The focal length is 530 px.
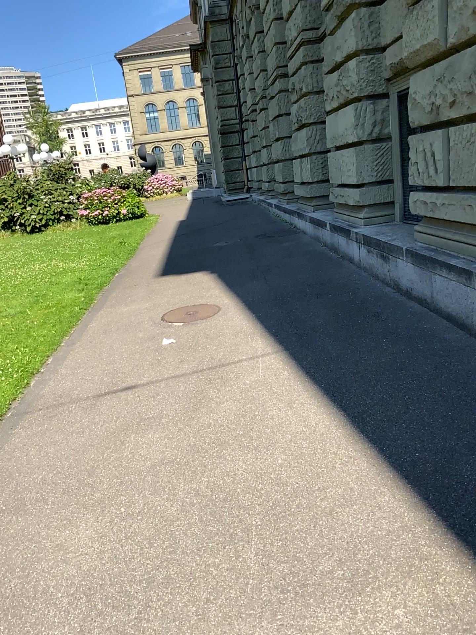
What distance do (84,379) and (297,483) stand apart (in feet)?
7.53

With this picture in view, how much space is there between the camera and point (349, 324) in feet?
14.9

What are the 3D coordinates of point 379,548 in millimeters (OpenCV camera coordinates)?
(550, 918, 2047)

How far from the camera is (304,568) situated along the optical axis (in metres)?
2.01

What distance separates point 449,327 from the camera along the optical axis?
4152mm

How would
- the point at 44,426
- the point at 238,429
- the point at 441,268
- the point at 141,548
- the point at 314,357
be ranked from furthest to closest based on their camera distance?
the point at 441,268 → the point at 314,357 → the point at 44,426 → the point at 238,429 → the point at 141,548

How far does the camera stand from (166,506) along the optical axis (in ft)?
8.23

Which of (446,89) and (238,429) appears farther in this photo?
(446,89)

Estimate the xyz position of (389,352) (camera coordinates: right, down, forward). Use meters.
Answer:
(1.11, 0.30, 3.86)

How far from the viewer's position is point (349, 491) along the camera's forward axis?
2.41 meters

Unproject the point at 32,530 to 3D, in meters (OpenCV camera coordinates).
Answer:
(-0.95, 1.02, 2.46)

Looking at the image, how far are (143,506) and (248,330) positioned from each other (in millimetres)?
2487

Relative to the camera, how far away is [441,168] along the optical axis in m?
4.36

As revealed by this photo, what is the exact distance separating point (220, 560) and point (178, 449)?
0.95 meters

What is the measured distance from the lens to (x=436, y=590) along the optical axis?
5.96ft

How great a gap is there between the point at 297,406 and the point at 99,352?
2229 millimetres

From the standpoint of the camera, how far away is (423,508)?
7.23 ft

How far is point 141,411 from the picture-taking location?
353 centimetres

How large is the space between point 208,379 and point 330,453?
138 centimetres

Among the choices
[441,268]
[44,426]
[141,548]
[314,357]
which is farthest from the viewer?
[441,268]

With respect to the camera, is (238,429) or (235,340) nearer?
(238,429)

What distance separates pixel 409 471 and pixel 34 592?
1677 mm

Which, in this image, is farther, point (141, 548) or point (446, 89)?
point (446, 89)
